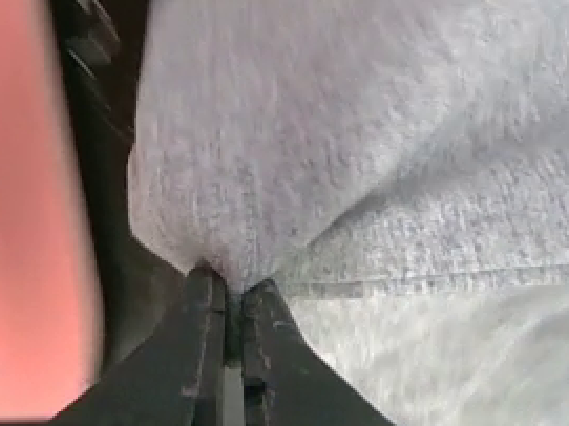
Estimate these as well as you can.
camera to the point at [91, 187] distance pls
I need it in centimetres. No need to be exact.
about 33 cm
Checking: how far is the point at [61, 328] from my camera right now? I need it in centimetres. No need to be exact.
about 31 cm
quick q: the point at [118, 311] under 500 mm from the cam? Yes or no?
yes
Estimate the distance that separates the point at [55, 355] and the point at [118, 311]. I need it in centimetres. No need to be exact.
about 3 cm
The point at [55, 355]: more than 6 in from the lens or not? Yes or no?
yes
